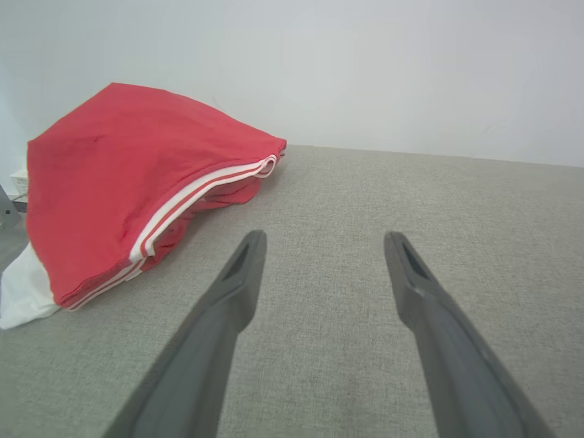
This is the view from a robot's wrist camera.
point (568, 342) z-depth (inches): 6.9
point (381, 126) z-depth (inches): 24.7
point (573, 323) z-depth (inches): 7.3
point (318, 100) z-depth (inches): 24.7
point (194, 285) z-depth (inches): 9.3
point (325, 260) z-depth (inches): 9.8
